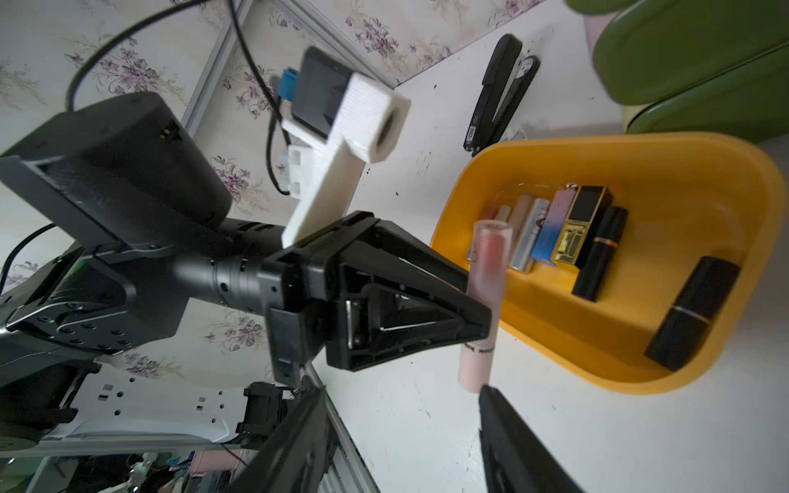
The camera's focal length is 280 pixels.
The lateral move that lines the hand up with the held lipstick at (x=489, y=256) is 5 centimeters right.
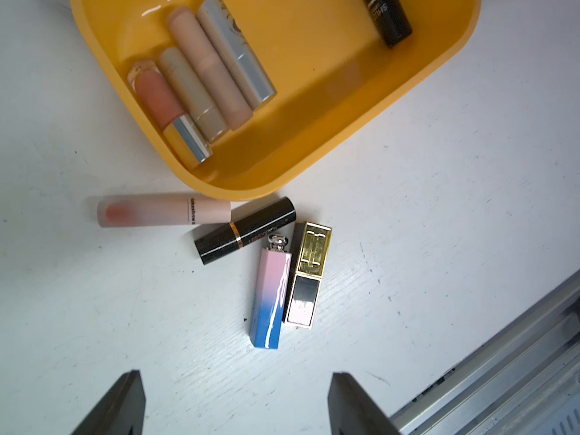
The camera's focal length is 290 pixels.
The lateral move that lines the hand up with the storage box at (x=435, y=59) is 12 centimeters right.
